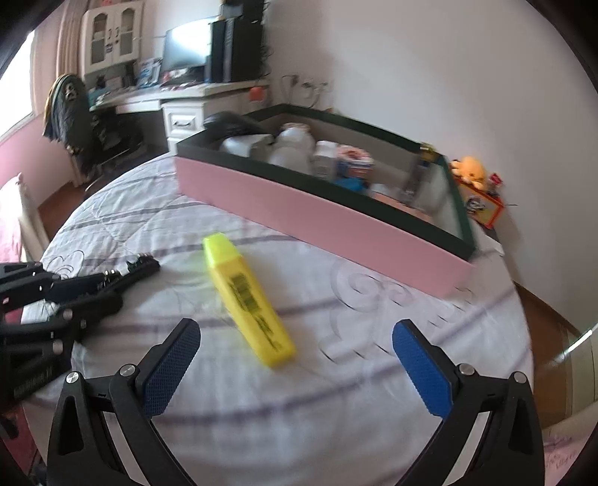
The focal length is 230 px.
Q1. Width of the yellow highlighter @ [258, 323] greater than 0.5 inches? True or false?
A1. True.

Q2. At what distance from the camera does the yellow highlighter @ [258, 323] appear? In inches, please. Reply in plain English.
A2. The yellow highlighter @ [258, 323] lies at roughly 5.1 inches from the camera.

